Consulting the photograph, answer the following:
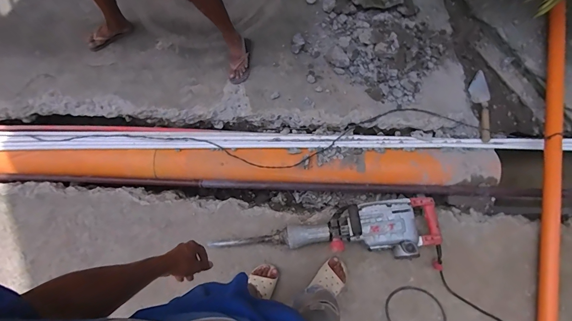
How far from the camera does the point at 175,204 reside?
54.66 inches

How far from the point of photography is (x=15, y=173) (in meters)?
1.511

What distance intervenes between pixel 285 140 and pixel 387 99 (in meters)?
0.484

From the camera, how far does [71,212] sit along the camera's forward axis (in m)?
1.406

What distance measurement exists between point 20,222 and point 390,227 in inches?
60.91

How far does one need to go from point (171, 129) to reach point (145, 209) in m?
0.402

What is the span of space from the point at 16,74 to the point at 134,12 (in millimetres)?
693

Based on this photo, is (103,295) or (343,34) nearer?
(103,295)

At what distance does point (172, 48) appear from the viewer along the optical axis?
5.083ft

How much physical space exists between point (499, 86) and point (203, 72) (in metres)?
1.385

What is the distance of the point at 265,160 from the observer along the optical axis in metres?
1.429

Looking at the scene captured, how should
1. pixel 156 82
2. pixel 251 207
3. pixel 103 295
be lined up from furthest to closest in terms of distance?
1. pixel 156 82
2. pixel 251 207
3. pixel 103 295

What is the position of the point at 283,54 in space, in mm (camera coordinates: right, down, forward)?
(-12, -489, 1497)

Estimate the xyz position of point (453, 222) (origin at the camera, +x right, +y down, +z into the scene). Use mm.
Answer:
(667, 246, 1296)

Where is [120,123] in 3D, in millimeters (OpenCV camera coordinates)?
(-809, -183, 1590)

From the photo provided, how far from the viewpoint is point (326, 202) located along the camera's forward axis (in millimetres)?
1498

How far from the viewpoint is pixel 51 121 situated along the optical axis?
1613 millimetres

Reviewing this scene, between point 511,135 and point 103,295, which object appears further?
point 511,135

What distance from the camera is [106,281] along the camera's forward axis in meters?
0.484

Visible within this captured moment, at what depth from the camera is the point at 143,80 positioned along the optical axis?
1.533 m

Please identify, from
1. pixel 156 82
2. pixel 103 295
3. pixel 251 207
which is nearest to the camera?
pixel 103 295

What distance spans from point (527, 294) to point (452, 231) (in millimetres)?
341
